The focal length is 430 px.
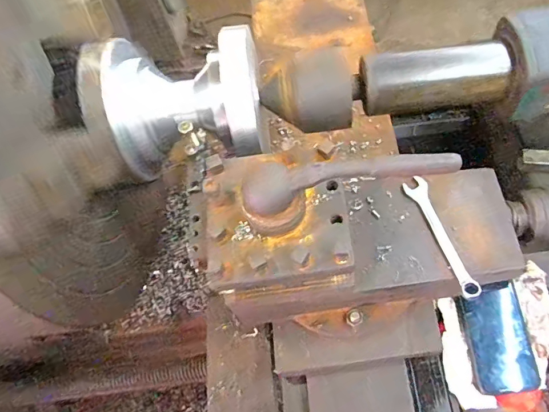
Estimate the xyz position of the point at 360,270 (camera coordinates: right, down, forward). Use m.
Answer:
(0.097, 0.071, 0.469)

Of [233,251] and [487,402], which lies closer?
[233,251]

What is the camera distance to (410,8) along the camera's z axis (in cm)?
207.2

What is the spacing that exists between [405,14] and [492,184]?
1880 millimetres

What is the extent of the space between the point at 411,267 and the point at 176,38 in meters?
1.677

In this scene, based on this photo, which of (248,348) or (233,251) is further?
(248,348)

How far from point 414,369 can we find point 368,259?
0.177 metres

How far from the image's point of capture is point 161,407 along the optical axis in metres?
1.011

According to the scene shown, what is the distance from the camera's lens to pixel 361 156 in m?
0.643

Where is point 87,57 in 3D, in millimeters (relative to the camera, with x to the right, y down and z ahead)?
(-192, -156, 491)

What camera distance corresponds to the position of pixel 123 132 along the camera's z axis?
49.9 centimetres

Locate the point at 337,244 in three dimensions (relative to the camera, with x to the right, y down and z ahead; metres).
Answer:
(0.062, 0.037, 0.406)

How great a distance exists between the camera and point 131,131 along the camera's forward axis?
1.656ft

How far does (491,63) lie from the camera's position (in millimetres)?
501

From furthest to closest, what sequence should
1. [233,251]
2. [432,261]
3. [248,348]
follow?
[248,348] > [432,261] > [233,251]

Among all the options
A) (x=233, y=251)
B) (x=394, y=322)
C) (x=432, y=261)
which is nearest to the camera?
(x=233, y=251)

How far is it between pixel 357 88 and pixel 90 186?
0.317m

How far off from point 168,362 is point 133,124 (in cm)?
55.8

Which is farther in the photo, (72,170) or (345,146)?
(345,146)

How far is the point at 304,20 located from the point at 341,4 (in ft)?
0.255

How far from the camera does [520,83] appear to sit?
1.583ft

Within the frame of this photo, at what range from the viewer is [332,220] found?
42.1 centimetres

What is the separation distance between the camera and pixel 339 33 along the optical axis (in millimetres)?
762
